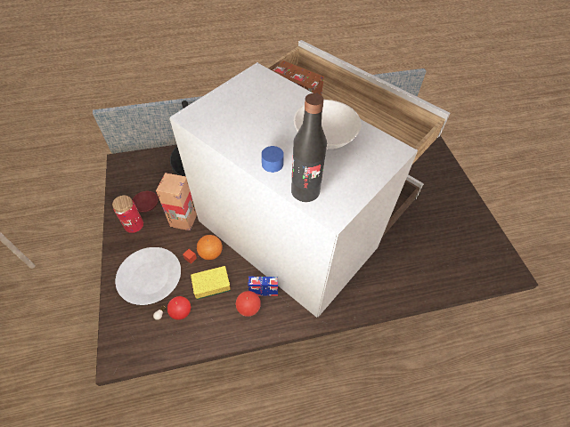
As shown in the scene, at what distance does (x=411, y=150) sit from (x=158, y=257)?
785 millimetres

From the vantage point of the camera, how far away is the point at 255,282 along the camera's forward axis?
42.36 inches

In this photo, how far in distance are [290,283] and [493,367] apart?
141.3 cm

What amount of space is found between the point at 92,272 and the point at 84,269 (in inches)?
2.15

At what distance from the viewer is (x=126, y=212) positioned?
1160mm

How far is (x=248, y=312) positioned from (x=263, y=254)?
0.526 feet

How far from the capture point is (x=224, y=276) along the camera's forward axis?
112.4 centimetres

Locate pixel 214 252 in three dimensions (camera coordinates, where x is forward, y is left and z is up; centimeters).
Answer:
(115.1, 20.9, -11.4)

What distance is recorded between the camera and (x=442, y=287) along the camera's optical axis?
115.6 centimetres

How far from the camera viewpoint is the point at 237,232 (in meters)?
1.102

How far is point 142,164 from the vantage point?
1.420 metres

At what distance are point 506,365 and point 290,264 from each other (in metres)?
1.534

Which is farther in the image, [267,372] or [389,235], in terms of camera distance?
[267,372]

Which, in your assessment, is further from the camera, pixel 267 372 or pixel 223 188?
pixel 267 372

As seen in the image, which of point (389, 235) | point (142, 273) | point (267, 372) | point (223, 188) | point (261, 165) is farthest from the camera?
point (267, 372)

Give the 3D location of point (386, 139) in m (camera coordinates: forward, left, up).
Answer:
(0.901, -0.235, 0.172)

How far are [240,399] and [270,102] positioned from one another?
4.624 feet

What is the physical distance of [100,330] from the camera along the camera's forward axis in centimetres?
106.3

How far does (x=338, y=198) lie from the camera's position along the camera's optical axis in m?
0.796

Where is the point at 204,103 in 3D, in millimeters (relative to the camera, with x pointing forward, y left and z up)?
(962, 199, 271)

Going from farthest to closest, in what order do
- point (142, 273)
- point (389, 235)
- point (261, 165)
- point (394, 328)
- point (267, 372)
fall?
point (394, 328), point (267, 372), point (389, 235), point (142, 273), point (261, 165)

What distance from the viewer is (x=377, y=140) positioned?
89.7 cm
